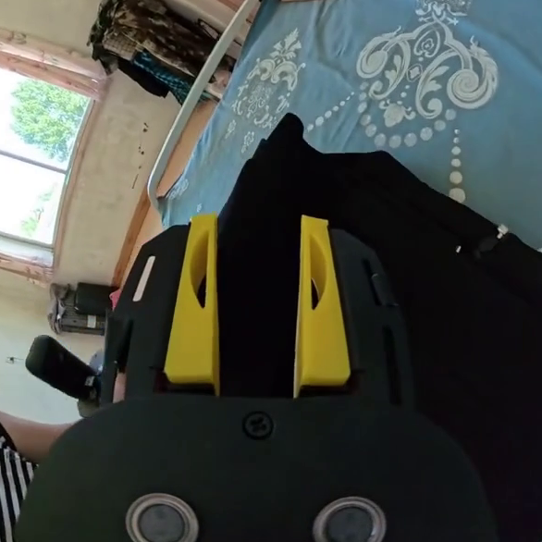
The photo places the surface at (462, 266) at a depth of 18 cm.
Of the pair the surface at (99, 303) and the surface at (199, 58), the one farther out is the surface at (99, 303).
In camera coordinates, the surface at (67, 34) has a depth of 116 cm.
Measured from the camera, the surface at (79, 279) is 302 cm away.
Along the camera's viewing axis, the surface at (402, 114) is 27 cm out.
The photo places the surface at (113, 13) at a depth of 91 cm.
